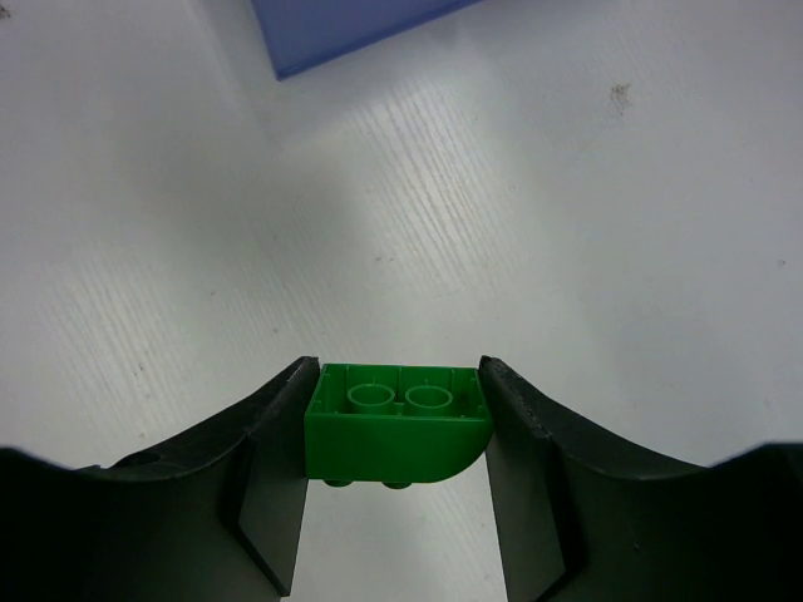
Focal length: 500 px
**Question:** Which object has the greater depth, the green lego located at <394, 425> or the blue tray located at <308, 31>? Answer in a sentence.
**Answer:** Comparing the green lego located at <394, 425> with the blue tray located at <308, 31>, the object at greater depth is the blue tray.

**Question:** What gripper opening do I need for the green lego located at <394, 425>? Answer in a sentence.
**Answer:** The physical width of the green lego located at <394, 425> comes out to 4.5 centimeters.

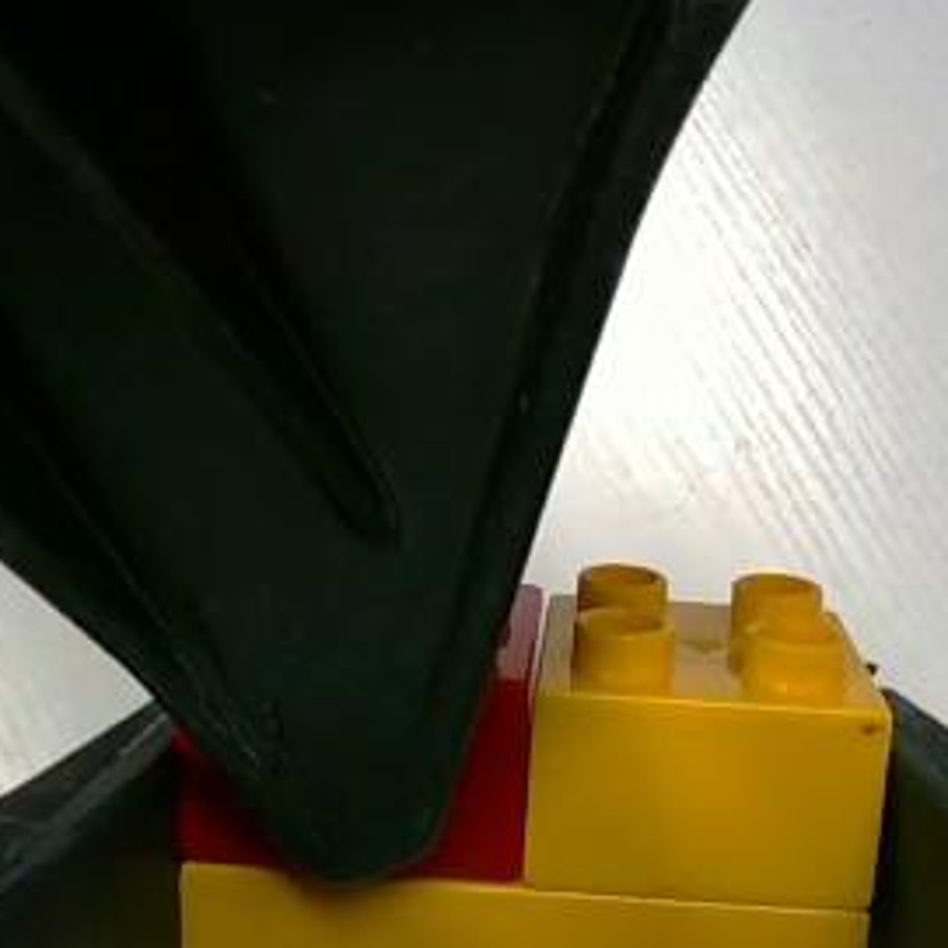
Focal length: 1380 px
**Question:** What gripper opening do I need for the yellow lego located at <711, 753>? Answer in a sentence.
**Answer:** The physical width of the yellow lego located at <711, 753> comes out to 3.1 centimeters.

